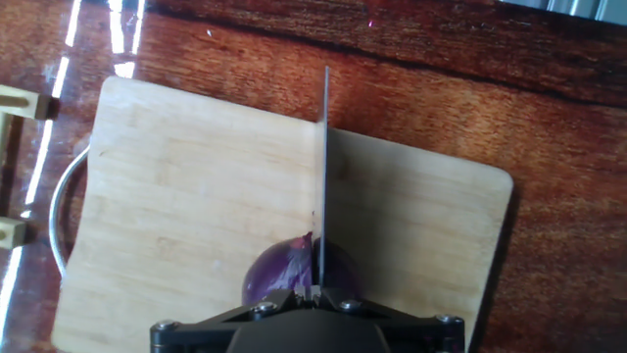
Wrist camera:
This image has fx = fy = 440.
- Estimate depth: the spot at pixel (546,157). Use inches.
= 14.2
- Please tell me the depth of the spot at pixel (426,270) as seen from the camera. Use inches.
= 13.9
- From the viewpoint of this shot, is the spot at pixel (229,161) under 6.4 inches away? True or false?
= false
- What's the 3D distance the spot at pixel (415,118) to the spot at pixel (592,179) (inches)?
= 5.9
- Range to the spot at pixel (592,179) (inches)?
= 14.2
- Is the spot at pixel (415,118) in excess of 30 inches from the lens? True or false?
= false
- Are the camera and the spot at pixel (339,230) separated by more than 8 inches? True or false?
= true
